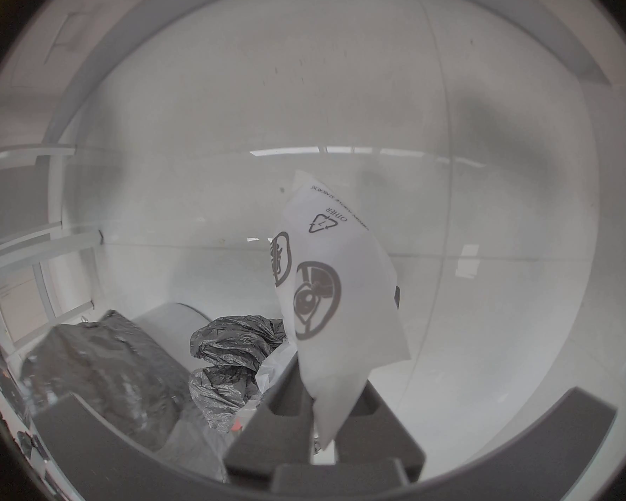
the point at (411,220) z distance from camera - 179 mm
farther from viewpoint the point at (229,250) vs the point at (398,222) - The point at (229,250)
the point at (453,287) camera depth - 190 mm
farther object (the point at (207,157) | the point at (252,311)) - The point at (252,311)
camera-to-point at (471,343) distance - 206 mm
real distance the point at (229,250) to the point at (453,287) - 283 mm
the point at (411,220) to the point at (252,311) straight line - 224 mm
